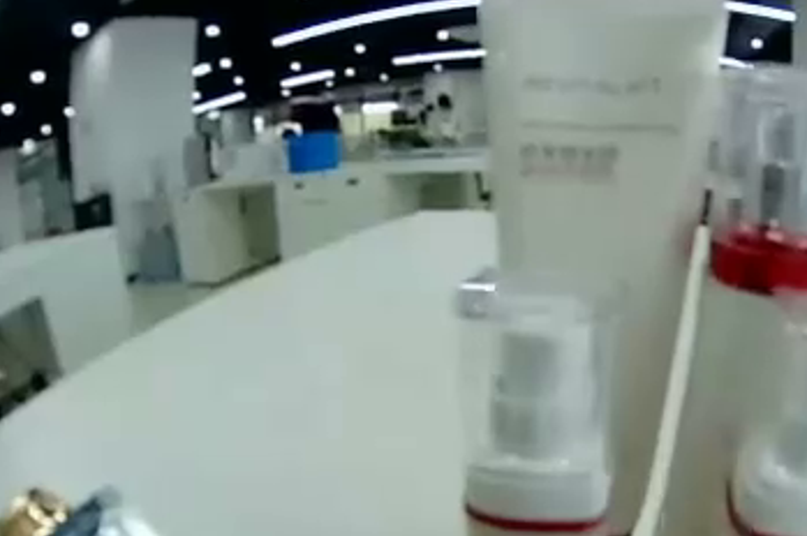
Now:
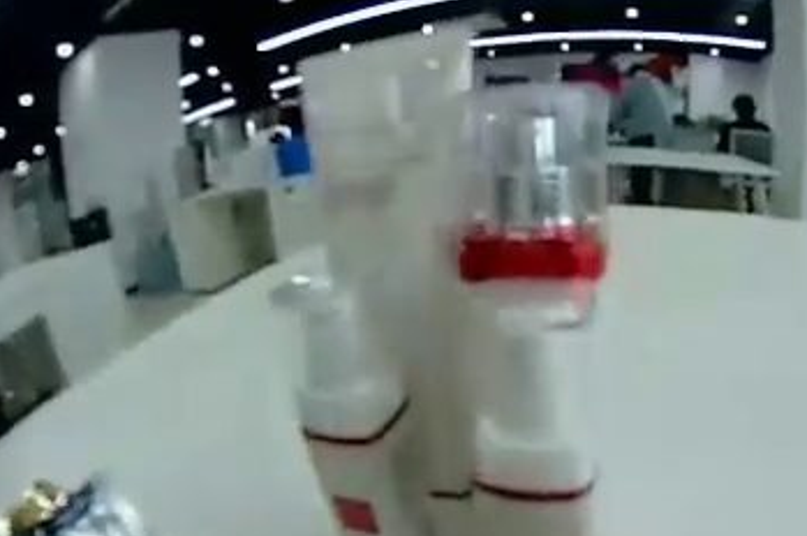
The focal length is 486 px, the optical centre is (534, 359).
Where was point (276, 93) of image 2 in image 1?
[286, 90]
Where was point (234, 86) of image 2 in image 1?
[245, 80]
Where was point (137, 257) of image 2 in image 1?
[140, 244]
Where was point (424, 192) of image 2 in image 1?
[660, 173]
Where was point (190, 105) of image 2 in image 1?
[201, 96]
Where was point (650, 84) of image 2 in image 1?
hidden
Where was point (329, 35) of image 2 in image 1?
[344, 35]
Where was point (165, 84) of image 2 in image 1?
[178, 72]
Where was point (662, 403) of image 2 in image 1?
hidden
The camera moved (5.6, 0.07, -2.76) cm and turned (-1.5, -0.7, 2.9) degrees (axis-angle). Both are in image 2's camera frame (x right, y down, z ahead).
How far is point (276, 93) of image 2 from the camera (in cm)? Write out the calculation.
Match in image 1: (286, 90)
Lens distortion: too large to triangulate
Estimated depth ~ 451.5 cm
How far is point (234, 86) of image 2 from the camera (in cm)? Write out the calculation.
Match in image 1: (245, 80)
Lens distortion: too large to triangulate
Estimated depth ~ 406.2 cm
